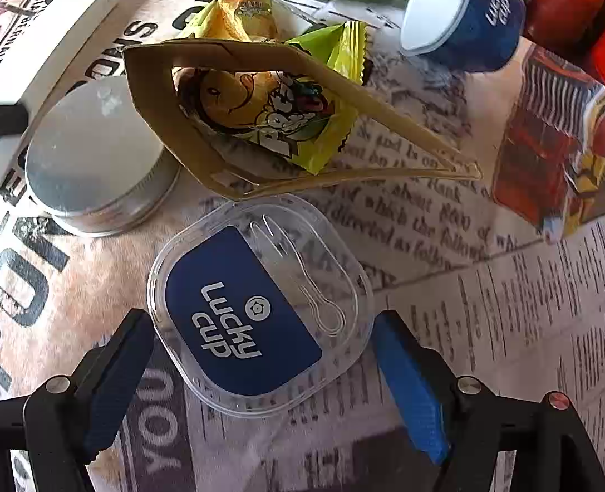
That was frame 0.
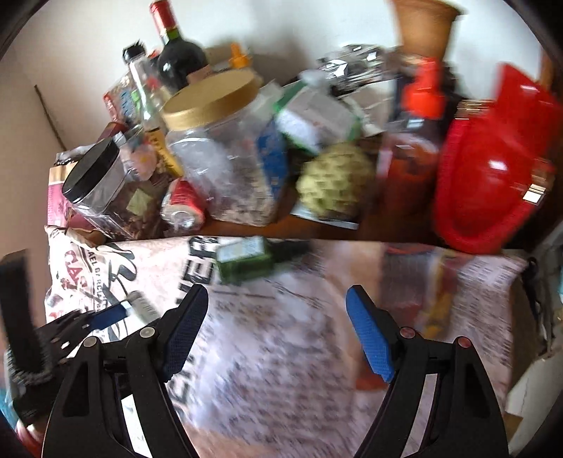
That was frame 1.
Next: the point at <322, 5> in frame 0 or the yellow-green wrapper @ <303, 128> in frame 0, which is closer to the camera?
yellow-green wrapper @ <303, 128> in frame 0

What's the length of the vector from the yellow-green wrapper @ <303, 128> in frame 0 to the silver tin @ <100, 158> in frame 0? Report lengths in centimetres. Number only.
7.8

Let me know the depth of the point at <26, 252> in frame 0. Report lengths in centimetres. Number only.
11.8

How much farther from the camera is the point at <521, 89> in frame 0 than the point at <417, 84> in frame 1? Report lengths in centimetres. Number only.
5.4

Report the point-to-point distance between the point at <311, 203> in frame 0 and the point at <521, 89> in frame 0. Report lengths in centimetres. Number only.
16.3

